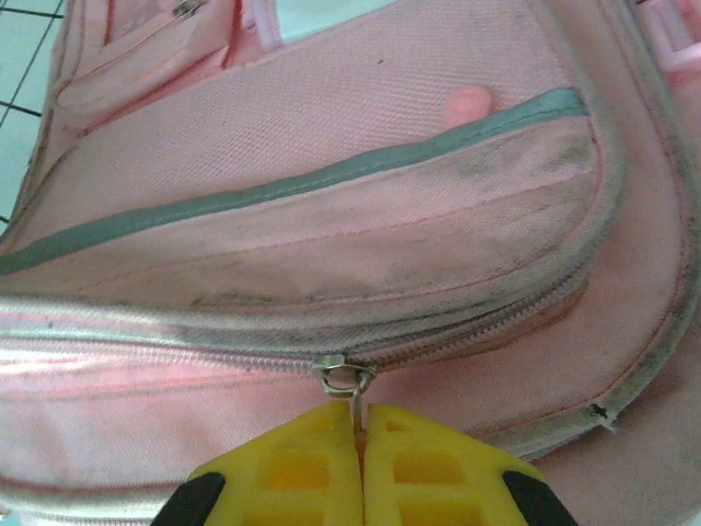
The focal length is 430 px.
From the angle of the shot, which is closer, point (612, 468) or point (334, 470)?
point (334, 470)

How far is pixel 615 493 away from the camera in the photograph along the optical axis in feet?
0.32

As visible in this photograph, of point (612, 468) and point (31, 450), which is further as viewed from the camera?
point (31, 450)

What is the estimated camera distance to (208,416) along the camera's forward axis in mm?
115

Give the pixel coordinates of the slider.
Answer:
(342, 372)

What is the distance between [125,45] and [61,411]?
18.4 cm

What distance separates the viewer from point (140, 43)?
21.4 cm

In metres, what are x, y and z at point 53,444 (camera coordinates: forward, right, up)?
(0.127, -0.088, -0.052)

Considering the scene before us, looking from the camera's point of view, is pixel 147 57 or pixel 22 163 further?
pixel 22 163

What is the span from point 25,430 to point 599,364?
162mm

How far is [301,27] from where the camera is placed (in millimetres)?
181

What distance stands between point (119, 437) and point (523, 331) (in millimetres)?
114

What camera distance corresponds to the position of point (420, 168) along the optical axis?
125 millimetres

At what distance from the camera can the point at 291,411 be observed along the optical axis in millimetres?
111

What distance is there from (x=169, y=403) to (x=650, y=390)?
12.3 cm

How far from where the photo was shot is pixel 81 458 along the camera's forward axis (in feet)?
0.41

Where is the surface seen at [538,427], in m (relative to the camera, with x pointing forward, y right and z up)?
(0.099, 0.043, -0.037)

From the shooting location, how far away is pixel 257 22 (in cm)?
19.3
